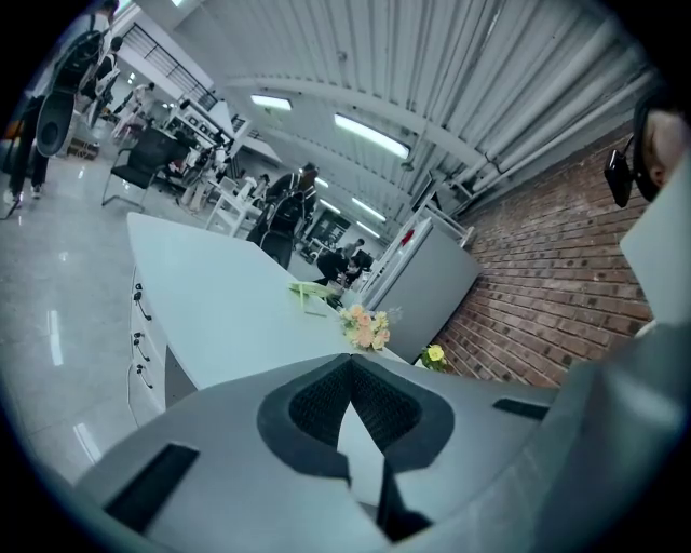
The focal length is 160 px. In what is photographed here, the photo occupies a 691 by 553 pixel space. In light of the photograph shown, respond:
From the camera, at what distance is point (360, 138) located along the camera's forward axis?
99.20 inches

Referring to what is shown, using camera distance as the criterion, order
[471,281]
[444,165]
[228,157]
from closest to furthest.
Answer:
[471,281] → [444,165] → [228,157]

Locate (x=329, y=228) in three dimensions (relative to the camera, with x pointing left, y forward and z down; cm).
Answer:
(48.4, 427.9, -125.0)

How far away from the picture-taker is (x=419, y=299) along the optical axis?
1.065m

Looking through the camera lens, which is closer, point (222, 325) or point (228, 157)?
point (222, 325)

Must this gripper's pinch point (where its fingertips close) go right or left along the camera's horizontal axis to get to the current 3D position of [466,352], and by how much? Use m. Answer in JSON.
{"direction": "right", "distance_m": 0.687}

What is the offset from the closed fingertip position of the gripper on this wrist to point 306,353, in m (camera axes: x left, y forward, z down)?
(0.104, 0.237, 0.128)

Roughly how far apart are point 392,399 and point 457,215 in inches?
116.24

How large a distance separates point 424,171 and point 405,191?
940 millimetres

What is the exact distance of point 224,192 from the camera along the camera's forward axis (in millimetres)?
1571

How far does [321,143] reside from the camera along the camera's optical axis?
3.261 meters

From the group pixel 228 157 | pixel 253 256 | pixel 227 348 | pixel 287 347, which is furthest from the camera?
pixel 228 157

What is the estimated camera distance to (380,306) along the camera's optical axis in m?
1.096

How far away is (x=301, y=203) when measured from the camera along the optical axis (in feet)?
4.307

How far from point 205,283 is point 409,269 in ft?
3.494

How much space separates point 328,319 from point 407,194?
3.619m

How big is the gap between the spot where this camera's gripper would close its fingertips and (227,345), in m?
0.252

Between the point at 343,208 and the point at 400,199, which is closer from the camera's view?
the point at 400,199

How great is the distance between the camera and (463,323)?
0.962m

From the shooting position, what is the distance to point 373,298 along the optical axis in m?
1.098

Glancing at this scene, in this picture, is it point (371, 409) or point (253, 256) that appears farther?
point (253, 256)

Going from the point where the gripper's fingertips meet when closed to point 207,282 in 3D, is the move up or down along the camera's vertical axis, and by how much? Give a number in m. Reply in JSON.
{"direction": "up", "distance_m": 0.035}

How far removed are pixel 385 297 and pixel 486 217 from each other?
5.034ft

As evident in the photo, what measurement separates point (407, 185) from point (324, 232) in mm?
2367

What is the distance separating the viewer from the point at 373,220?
4160 millimetres

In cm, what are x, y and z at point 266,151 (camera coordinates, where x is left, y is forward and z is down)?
(241.7, 386.3, -364.9)

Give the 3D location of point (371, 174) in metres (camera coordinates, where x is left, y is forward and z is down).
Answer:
(-0.557, 3.420, -2.331)
